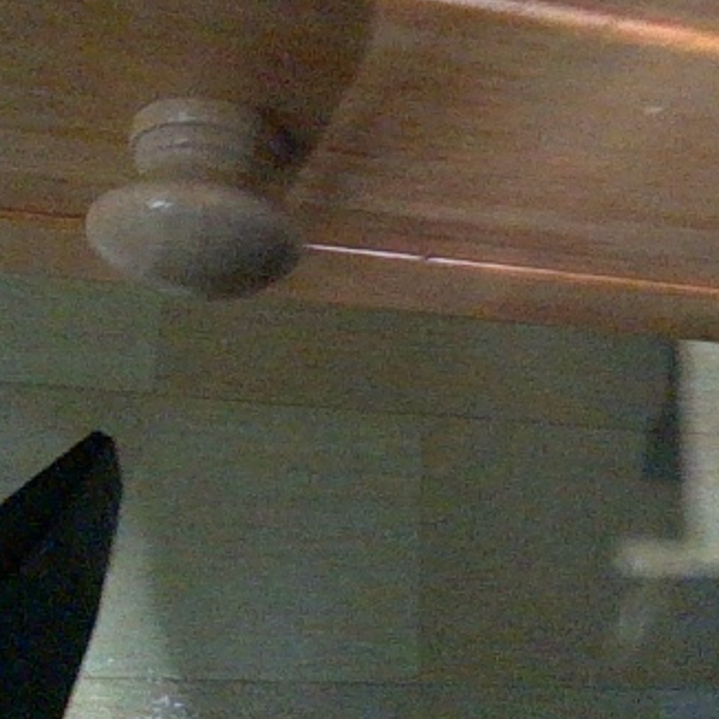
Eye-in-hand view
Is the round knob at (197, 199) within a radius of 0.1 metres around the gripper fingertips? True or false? true
